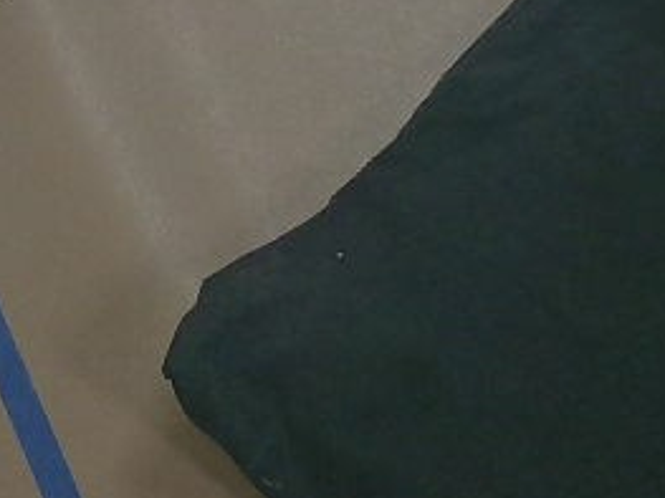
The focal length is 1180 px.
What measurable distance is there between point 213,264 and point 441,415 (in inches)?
3.33

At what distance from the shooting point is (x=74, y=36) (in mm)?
393

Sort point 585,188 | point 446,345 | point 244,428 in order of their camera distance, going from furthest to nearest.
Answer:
point 585,188 → point 446,345 → point 244,428

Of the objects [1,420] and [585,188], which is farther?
[585,188]

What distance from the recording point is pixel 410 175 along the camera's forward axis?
0.38m

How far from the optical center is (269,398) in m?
0.34

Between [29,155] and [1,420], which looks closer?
[1,420]

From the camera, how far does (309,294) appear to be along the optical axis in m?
0.35

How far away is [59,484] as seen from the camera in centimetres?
33.7

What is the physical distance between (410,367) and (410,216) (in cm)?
4.9

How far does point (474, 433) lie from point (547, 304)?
48 mm

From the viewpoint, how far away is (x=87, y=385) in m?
0.35

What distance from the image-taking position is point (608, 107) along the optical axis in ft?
1.32

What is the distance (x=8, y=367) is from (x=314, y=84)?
0.14 m

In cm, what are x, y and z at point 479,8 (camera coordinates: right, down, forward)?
(5.2, -8.6, 42.5)

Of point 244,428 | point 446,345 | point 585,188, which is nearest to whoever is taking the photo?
point 244,428

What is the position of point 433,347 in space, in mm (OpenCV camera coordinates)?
(30, 29, 356)

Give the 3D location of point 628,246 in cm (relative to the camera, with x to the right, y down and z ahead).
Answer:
(9.3, -0.1, 38.1)

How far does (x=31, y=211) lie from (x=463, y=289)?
13.8 centimetres

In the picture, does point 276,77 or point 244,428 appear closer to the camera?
point 244,428

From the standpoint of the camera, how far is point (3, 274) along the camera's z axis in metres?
0.36

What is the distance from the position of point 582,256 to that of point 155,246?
0.13 meters

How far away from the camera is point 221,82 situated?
1.301 feet
